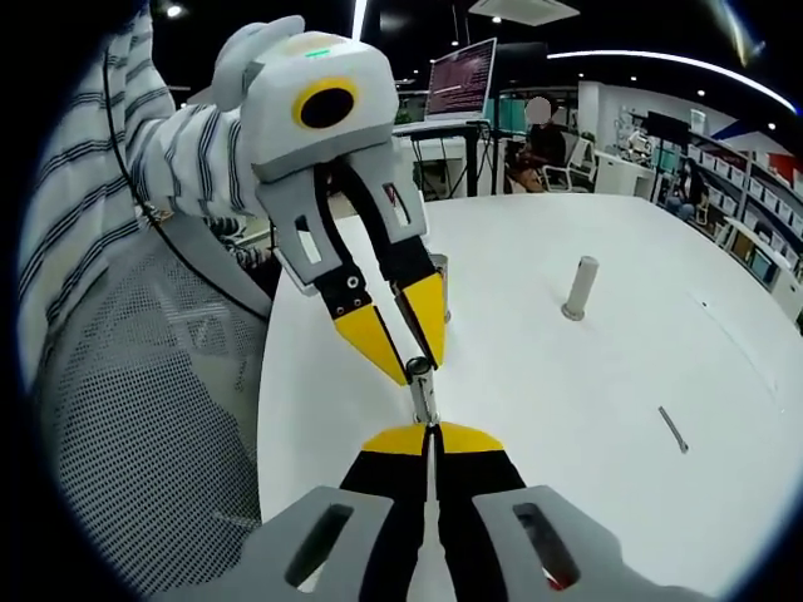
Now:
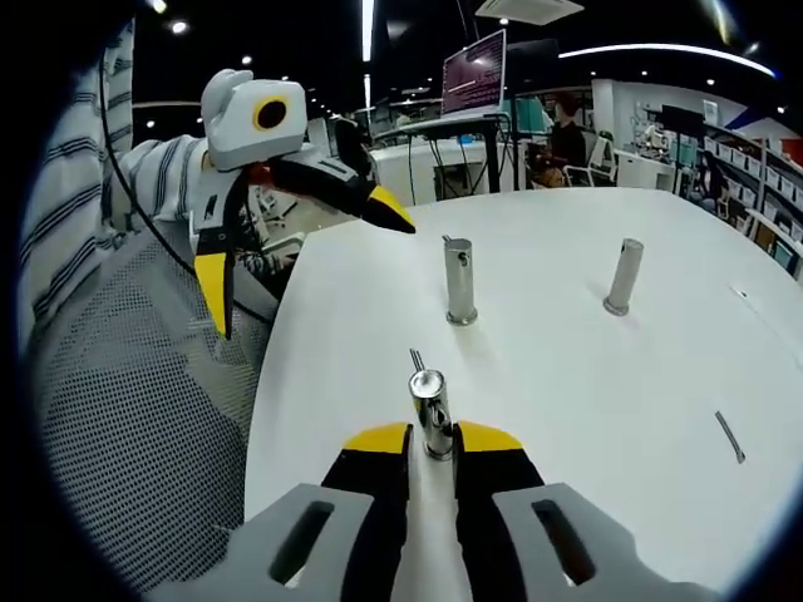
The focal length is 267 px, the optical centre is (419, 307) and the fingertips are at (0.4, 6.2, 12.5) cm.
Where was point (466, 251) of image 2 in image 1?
[443, 266]
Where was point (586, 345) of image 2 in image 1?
[544, 345]
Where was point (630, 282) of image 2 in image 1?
[585, 293]
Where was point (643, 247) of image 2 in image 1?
[598, 264]
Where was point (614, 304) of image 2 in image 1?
[571, 310]
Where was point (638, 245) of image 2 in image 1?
[594, 262]
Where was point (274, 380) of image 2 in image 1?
[274, 375]
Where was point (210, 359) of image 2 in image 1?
[206, 353]
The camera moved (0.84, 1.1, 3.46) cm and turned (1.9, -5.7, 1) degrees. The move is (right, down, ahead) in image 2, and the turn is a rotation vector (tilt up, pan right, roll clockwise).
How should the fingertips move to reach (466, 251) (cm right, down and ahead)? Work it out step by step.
Same point in image 1: (443, 266)
Lens distortion: small
Without the rotation = (443, 266) rotated by (-1.9, 5.7, -1) degrees = (469, 274)
Shift in y = 274 - 251 = 23 px
Pixels from centre = 274 - 307 = -33 px
Depth = (focal length * move down - pixels from centre * move ahead) / shift = (267 * 1.1 - (-33) * 3.46) / 23 = (293.7 - (-114.18)) / 23 = 407.88 / 23 = 17.7 cm
Right of the camera = (x - centre x) * depth / focal length = (466 - 419) * 17.7 / 267 = 3.1 cm
Down from the camera = (y - centre y) * depth / focal length = (251 - 307) * 17.7 / 267 = -3.7 cm
From the fingertips = (right, down, depth) - fingertips = (3.1, -3.7, 17.7) - (0.4, 6.2, 12.5) = (2.7, -9.9, 5.2) cm
If I closed now, would that point be between the fingertips? no
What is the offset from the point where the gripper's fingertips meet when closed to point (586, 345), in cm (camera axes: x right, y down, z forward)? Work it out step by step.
Same point in image 1: (544, 345)
Lens distortion: too large to triangulate
Depth ~ 16.8 cm
Right of the camera ~ 12.3 cm
Down from the camera ~ 2.8 cm
From the fingertips = (right, down, depth) - fingertips = (12.3, 2.8, 16.8) - (0.4, 6.2, 12.5) = (11.9, -3.4, 4.3) cm
If I closed now, would that point be between the fingertips? no
